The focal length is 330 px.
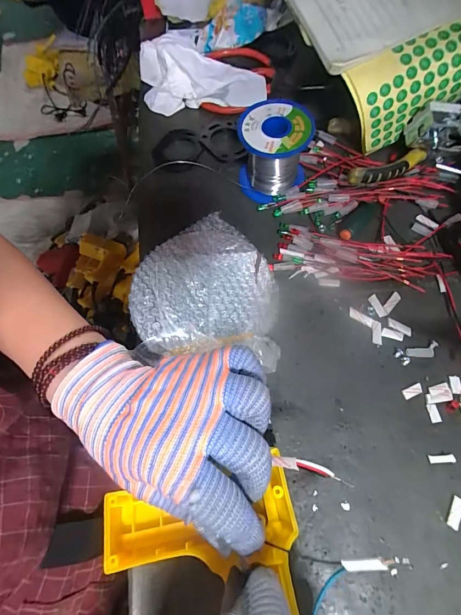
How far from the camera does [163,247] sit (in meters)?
0.297

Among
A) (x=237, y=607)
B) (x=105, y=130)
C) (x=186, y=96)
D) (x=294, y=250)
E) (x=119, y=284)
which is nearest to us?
(x=237, y=607)

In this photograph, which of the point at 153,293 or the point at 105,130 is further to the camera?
the point at 105,130

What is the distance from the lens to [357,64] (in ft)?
0.941

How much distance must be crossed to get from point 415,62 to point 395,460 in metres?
0.328

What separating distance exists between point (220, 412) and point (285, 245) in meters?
0.183

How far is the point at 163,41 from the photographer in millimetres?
379

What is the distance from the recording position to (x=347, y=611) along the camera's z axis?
0.208 metres

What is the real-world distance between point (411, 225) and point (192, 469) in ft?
0.954

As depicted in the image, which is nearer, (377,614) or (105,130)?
(377,614)

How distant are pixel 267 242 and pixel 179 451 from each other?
0.694 ft

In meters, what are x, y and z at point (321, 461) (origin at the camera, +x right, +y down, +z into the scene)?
(0.067, 0.113, 0.239)

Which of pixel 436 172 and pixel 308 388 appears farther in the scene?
pixel 436 172

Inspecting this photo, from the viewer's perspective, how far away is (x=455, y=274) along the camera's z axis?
0.289 m

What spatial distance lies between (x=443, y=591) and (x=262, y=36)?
22.29 inches

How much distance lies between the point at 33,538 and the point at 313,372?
0.722ft

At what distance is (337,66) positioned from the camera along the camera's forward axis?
0.923 ft

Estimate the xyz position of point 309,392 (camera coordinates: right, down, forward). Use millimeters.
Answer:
(62, 67, 258)

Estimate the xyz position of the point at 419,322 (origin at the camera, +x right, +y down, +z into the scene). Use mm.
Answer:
(158, 12, 274)

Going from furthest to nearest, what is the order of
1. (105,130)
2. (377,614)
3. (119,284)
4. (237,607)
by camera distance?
(105,130) > (119,284) > (377,614) > (237,607)

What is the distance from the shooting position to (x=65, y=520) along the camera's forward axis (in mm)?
261

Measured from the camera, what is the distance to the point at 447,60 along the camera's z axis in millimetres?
281

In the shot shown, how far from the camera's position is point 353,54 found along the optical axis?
0.279 metres
